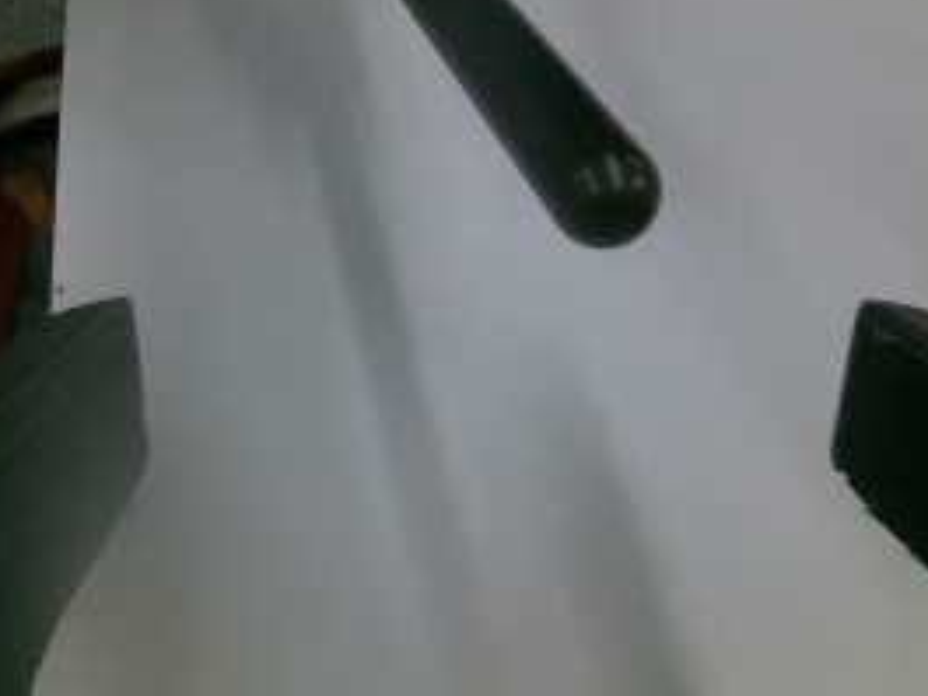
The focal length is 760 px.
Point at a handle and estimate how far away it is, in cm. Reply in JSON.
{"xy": [576, 155], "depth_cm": 8.0}
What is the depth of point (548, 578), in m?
0.158
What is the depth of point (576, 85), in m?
0.087
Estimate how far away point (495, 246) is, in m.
0.191
